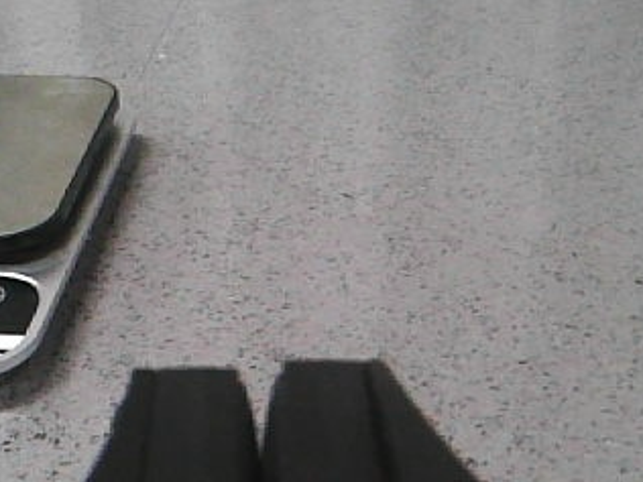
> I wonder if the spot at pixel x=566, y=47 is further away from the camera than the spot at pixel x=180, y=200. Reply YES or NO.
YES
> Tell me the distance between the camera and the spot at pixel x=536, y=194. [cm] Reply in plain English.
Estimated at 46.0 centimeters.
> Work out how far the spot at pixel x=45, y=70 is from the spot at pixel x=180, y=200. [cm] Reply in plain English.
It's about 17.3 centimeters.
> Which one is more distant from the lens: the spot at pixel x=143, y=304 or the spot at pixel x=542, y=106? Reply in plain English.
The spot at pixel x=542, y=106 is the farther one.
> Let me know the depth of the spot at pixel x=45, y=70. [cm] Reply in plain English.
56.8 centimeters.
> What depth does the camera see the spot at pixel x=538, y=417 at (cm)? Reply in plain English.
It's roughly 34.0 centimeters from the lens.
